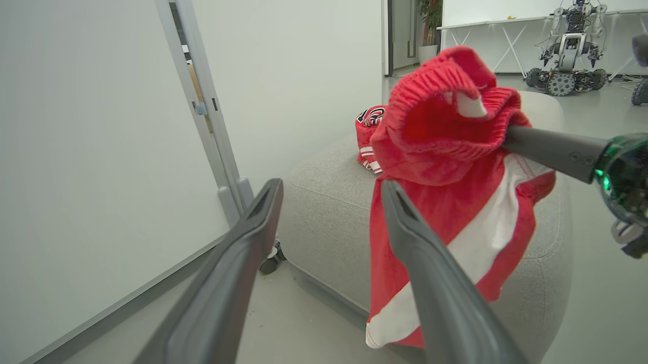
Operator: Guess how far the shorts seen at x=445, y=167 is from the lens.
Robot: Close to 6 inches.
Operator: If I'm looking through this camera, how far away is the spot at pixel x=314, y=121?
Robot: Its depth is about 40 inches.
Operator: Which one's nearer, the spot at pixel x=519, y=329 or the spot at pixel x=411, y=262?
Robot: The spot at pixel x=411, y=262 sits closer.
